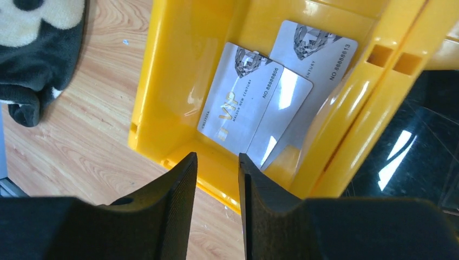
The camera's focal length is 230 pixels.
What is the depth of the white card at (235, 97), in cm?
19.9
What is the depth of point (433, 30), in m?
0.079
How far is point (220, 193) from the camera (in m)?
0.181
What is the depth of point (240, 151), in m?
0.207
